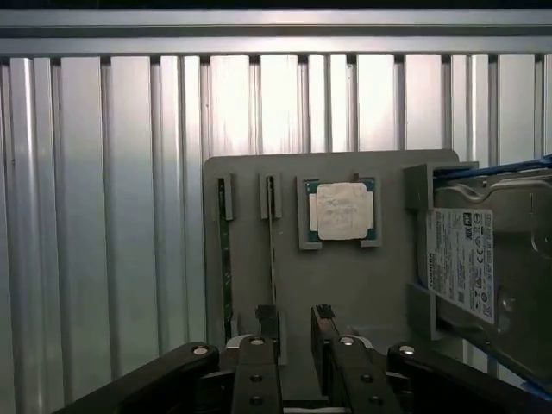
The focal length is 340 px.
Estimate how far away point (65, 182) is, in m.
0.270
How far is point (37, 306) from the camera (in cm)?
27.1
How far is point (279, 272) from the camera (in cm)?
27.0
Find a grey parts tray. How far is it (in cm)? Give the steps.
Pixel: (265, 254)
Edges: (206, 279), (416, 272)
Span in the image = √((416 − 206)² + (279 − 272)²) = 210 px
Physical span ≈ 17.0 cm
Distance = focal length × physical span / span in the image = 340 × 17.0 / 210 = 27.5 cm
